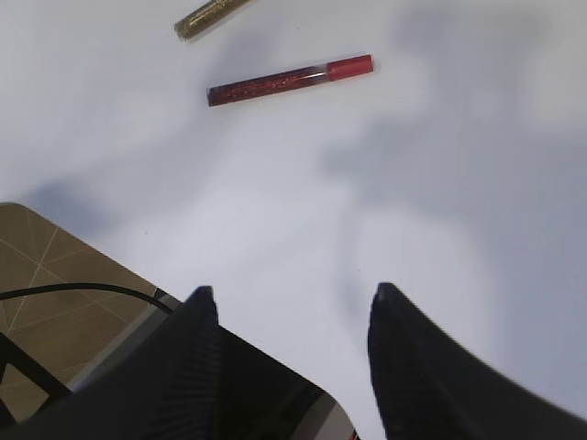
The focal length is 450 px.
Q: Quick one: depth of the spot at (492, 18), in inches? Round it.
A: I'd estimate 13 in.
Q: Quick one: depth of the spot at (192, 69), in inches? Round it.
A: I'd estimate 15 in.
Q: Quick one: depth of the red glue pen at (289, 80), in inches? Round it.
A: I'd estimate 14 in.
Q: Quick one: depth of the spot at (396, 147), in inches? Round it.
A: I'd estimate 13 in.
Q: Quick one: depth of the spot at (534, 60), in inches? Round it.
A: I'd estimate 12 in.
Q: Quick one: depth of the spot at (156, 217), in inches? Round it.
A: I'd estimate 15 in.
